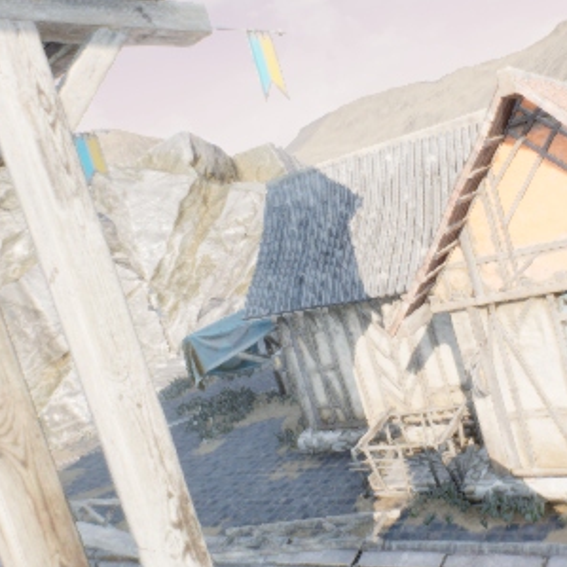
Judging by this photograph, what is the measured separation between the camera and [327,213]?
563 inches

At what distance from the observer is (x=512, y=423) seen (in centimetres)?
931

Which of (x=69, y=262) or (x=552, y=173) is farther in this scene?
(x=552, y=173)

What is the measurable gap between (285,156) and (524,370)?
123 feet

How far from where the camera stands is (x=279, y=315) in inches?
544

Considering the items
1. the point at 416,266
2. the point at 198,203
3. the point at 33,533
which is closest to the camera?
the point at 33,533

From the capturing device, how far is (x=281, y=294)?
13.9 metres

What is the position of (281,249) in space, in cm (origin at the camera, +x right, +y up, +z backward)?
(4, 85, -1469)

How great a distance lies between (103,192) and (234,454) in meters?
27.6

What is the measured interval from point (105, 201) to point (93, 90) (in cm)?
3750

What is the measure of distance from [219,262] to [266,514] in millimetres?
24486

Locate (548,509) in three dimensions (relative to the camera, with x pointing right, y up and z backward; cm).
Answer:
(411, -346, -901)

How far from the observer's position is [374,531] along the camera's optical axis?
981cm

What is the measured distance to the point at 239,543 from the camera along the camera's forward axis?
11.4 metres

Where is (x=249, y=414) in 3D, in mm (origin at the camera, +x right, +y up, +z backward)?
(-911, -3944, -19005)

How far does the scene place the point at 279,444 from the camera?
15.6m

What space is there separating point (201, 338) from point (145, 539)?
13.1 metres

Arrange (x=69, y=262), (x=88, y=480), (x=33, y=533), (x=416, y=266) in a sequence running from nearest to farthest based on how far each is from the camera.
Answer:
1. (x=33, y=533)
2. (x=69, y=262)
3. (x=416, y=266)
4. (x=88, y=480)

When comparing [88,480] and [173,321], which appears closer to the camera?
[88,480]

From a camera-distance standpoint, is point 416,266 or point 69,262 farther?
point 416,266

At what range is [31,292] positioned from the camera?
117ft

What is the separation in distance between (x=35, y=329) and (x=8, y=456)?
115 feet

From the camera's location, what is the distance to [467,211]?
28.2 feet
